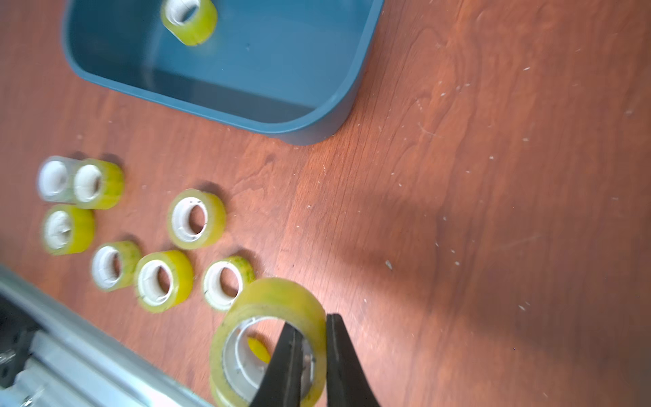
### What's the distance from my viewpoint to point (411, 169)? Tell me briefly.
Point (411, 169) appears at a camera distance of 17.4 centimeters.

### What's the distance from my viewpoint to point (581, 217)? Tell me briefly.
Point (581, 217) appears at a camera distance of 14.8 centimeters.

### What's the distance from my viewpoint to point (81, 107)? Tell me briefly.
Point (81, 107) appears at a camera distance of 25.8 centimeters.

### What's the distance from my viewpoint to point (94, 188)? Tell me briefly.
Point (94, 188) appears at a camera distance of 24.2 centimeters.

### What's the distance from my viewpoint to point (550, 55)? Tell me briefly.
Point (550, 55) appears at a camera distance of 16.0 centimeters.

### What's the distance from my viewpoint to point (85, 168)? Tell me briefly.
Point (85, 168) appears at a camera distance of 23.0 centimeters.

